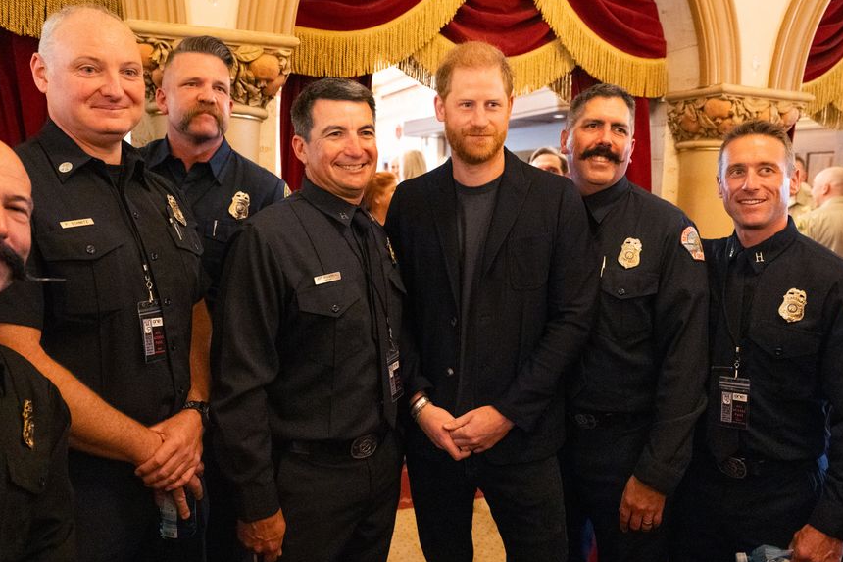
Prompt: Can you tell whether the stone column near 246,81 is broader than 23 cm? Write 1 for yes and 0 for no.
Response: 1

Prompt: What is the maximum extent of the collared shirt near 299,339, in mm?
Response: 677 mm

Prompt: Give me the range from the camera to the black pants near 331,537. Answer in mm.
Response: 1846 mm

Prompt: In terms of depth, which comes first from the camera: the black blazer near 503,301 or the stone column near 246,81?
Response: the black blazer

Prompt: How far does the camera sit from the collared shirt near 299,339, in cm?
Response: 183.5 cm

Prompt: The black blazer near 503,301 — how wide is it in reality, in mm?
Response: 420 mm

